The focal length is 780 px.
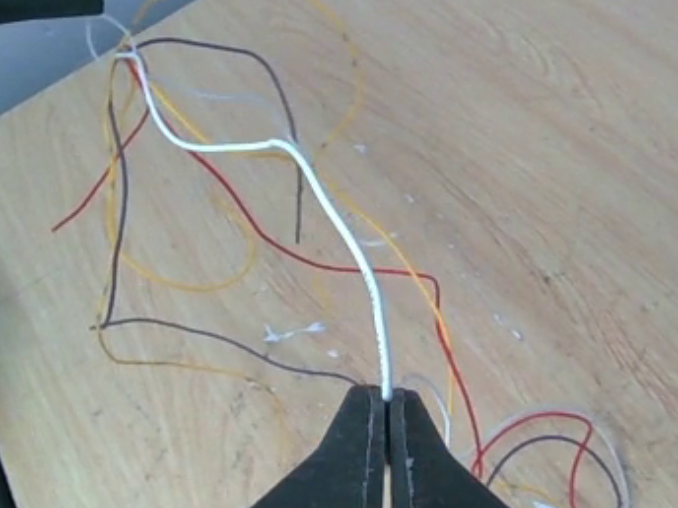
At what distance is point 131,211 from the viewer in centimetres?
60.2

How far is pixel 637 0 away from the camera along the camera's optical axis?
0.579 metres

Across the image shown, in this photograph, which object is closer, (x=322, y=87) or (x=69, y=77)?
(x=322, y=87)

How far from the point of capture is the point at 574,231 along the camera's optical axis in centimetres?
46.9

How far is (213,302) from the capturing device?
0.523 meters

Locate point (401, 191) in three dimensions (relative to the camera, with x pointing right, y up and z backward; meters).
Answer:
(0.043, 0.042, -0.531)

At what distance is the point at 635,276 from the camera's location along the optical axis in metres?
0.437

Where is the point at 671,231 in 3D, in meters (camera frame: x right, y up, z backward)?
(0.199, 0.014, -0.449)

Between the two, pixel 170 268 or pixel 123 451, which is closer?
pixel 123 451

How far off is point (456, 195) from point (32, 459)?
1.038 feet

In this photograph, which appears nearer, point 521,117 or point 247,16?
point 521,117

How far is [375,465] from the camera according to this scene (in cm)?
10.0

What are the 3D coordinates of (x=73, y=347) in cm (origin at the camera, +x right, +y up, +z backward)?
(-17.8, -6.4, -53.6)

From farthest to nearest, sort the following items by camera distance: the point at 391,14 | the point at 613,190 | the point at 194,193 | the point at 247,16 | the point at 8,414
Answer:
the point at 247,16
the point at 391,14
the point at 194,193
the point at 8,414
the point at 613,190

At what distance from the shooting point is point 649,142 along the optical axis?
49.3 centimetres

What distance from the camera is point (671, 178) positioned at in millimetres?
472

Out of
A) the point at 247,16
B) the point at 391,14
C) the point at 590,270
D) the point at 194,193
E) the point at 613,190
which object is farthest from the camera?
the point at 247,16

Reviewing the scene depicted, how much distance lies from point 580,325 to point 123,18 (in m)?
0.579

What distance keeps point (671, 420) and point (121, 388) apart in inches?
13.08

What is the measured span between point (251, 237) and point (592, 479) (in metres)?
0.285

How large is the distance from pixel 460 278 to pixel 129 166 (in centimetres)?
30.1

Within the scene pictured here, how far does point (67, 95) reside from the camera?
0.723 m

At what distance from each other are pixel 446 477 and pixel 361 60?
0.567 m
